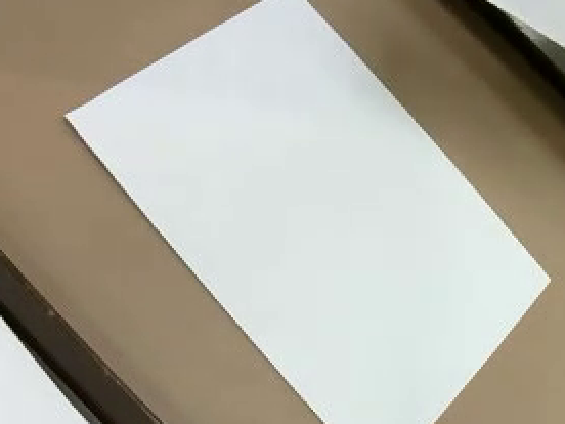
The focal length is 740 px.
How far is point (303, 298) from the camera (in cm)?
45.4
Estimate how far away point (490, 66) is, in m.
0.59
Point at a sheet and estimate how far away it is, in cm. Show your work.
Location: (265, 150)
Endpoints: (179, 52), (465, 383)
Apparent size = √((465 − 179)² + (383 − 52)²) = 437 px
Physical size ≈ 29.3 cm
Depth = focal length × physical size ÷ apparent size = 740 × 29.3 ÷ 437 = 49.6 cm
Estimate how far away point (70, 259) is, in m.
0.41
